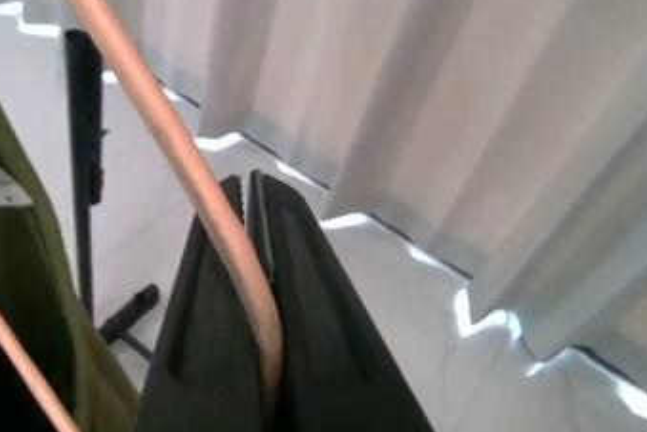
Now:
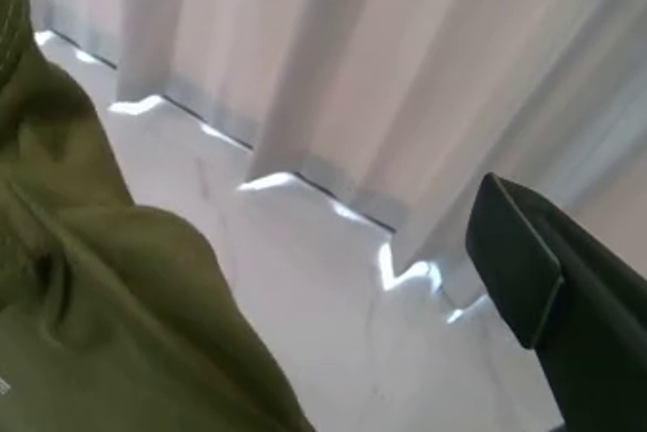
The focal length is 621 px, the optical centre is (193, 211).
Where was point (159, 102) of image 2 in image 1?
[238, 139]
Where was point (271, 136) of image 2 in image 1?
[349, 177]
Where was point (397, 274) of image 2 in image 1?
[475, 321]
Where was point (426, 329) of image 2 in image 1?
[505, 381]
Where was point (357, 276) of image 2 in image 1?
[432, 320]
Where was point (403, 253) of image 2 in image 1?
[481, 300]
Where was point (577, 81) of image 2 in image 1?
out of view
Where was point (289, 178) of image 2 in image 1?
[364, 219]
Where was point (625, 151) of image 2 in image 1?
out of view
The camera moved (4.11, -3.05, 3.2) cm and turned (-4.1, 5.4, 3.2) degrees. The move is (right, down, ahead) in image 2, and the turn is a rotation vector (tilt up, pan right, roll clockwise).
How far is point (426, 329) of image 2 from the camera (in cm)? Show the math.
Match in image 1: (505, 381)
Lens distortion: small
Corrected for the turn = (505, 381) rotated by (4.1, -5.4, -3.2) degrees = (438, 313)
Disparity in y = 313 - 329 = -16 px
Pixels from centre = 313 - 211 = 102 px
Depth = (focal length · move down - pixels from centre · move ahead) / disparity = (621 · (-3.05) - 102 · 3.2) / (-16) = (-1894.05 - 326.4) / (-16) = -2220.45 / (-16) = 138.8 cm
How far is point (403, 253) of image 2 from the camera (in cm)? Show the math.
Match in image 1: (481, 300)
Lens distortion: small
Corrected for the turn = (481, 300) rotated by (4.1, -5.4, -3.2) degrees = (414, 239)
Disparity in y = 239 - 253 = -14 px
Pixels from centre = 239 - 211 = 28 px
Depth = (focal length · move down - pixels from centre · move ahead) / disparity = (621 · (-3.05) - 28 · 3.2) / (-14) = (-1894.05 - 89.6) / (-14) = -1983.65 / (-14) = 141.7 cm
